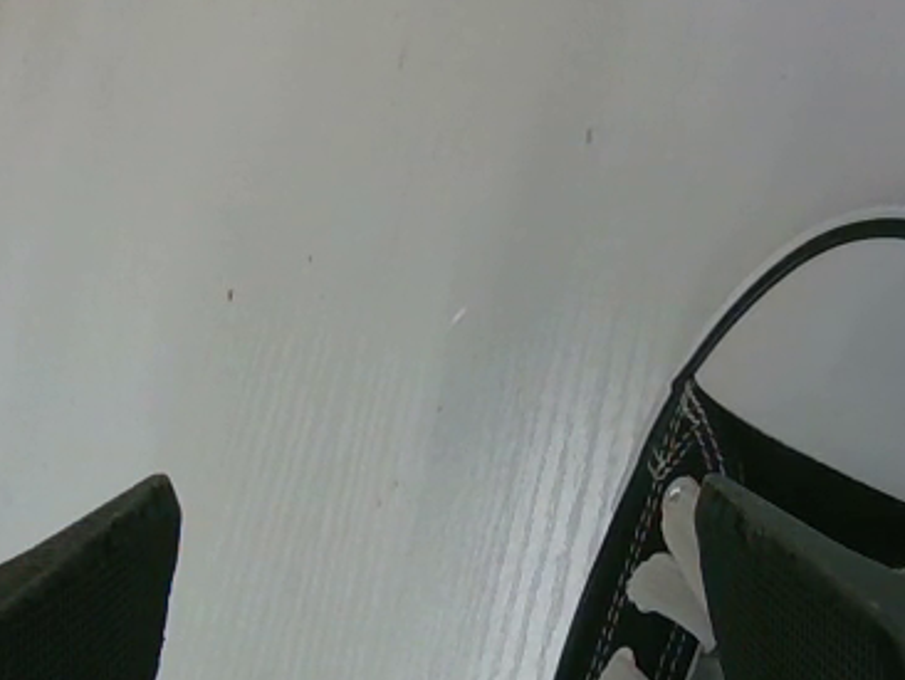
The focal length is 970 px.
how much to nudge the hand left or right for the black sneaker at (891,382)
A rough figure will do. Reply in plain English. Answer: Around 8 cm right.
